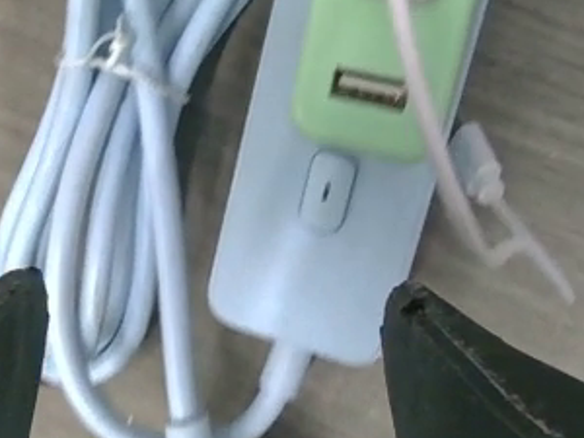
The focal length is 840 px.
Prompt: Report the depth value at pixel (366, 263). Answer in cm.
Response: 18.8cm

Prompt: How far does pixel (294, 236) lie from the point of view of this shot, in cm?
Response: 19.0cm

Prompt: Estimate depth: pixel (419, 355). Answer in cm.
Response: 12.6cm

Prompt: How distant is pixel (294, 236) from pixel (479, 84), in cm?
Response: 5.8cm

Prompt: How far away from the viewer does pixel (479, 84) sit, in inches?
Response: 8.0in

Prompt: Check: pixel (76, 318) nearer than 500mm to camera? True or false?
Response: true

